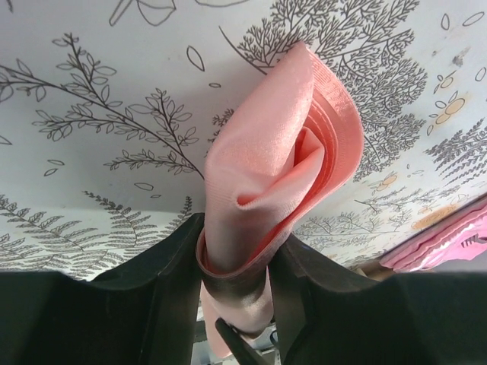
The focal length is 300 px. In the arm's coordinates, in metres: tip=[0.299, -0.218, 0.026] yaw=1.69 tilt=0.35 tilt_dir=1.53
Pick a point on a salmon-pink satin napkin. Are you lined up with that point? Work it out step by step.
Salmon-pink satin napkin: at (288, 148)
Going straight down, the gripper lands at: (234, 221)
Gap right in the picture ≈ 0.013 m
Gap up in the picture ≈ 0.062 m
Picture right, in the arm's axes = (cos(yaw), sin(yaw)) = (cos(1.69), sin(1.69)) = (-0.119, 0.993)
Picture up, in the arm's axes = (-sin(yaw), cos(yaw)) = (-0.993, -0.119)
Move = gap right · picture right + gap up · picture up = 0.013 · (-0.119, 0.993) + 0.062 · (-0.993, -0.119) = (-0.063, 0.006) m
Goal = tip + move = (0.299, -0.218) + (-0.063, 0.006) = (0.236, -0.212) m
Distance to move = √((-0.063)² + 0.006²) = 0.063 m
Lined up (within 0.02 m)? 0.063 ≥ 0.02, so no
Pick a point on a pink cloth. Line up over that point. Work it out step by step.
Pink cloth: at (435, 246)
Going straight down, the gripper lands at: (234, 221)
Gap right in the picture ≈ 0.226 m
Gap up in the picture ≈ -0.167 m
Picture right, in the arm's axes = (cos(yaw), sin(yaw)) = (cos(1.69), sin(1.69)) = (-0.119, 0.993)
Picture up, in the arm's axes = (-sin(yaw), cos(yaw)) = (-0.993, -0.119)
Move = gap right · picture right + gap up · picture up = 0.226 · (-0.119, 0.993) + (-0.167) · (-0.993, -0.119) = (0.139, 0.244) m
Goal = tip + move = (0.299, -0.218) + (0.139, 0.244) = (0.438, 0.026) m
Distance to move = √(0.139² + 0.244²) = 0.281 m
Already lined up (within 0.02 m)? 0.281 ≥ 0.02, so no
